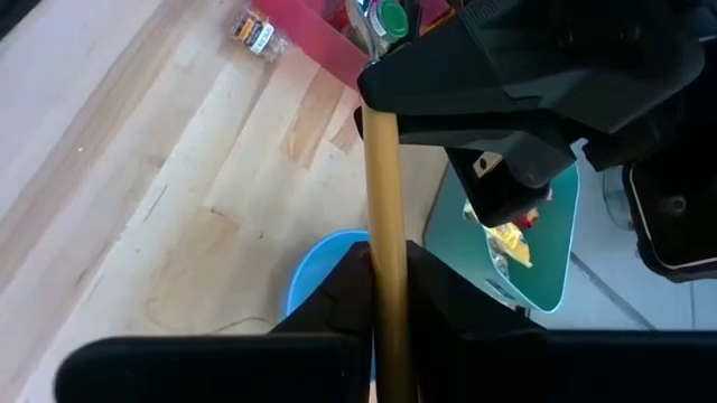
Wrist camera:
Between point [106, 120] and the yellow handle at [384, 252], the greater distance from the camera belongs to point [106, 120].
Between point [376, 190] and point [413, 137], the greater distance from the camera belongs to point [413, 137].
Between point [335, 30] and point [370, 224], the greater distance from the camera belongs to point [335, 30].
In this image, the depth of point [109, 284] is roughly 29.4 centimetres.
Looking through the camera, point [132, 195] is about 31.4 centimetres away.
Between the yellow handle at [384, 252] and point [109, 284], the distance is 29.9 centimetres.
